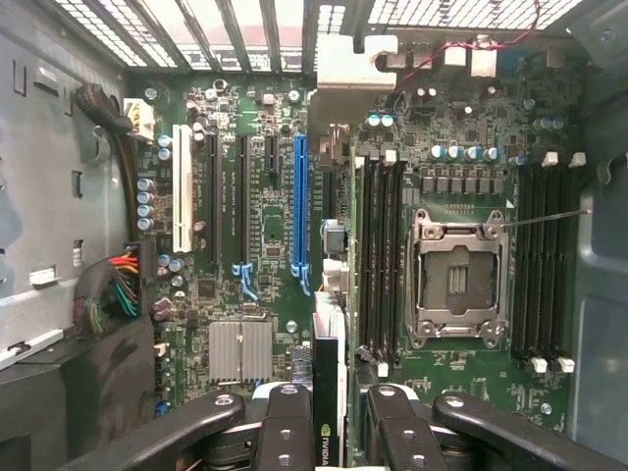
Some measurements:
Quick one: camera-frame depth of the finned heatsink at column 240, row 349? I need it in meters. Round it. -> Roughly 0.28 meters.
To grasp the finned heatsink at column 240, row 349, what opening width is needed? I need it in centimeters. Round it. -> 5 centimeters wide.
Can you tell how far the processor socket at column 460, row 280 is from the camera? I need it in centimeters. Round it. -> About 28 centimeters from the camera.
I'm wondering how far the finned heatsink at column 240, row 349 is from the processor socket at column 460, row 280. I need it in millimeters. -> That's roughly 168 millimeters.
